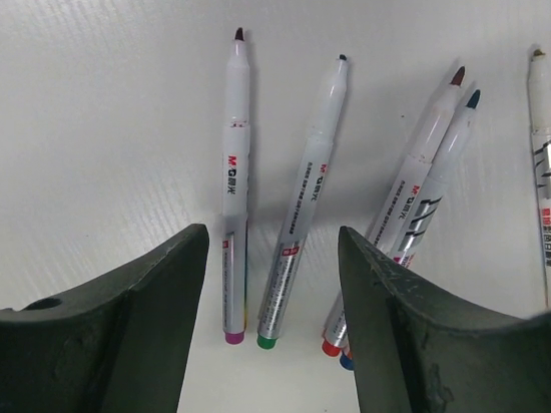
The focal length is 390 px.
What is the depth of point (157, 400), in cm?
10.1
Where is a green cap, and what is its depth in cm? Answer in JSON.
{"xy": [264, 343], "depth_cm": 17.6}
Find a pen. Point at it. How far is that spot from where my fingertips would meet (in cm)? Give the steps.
Where the fingertips would meet: at (290, 235), depth ≈ 14.9 cm
Pen: at (314, 165), depth ≈ 15.0 cm
Forward = object depth − fingertip depth = 15.0 − 14.9 = 0.1 cm
Right of the fingertips ≈ 0.9 cm
Down from the fingertips ≈ -2.6 cm
Total distance = √(forward² + right² + down²) = √(0.1² + 0.9² + (-2.6)²) = 2.8 cm
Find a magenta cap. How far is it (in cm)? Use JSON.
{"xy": [233, 339], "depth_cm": 18.0}
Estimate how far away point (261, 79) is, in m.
0.141
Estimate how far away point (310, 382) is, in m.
0.196
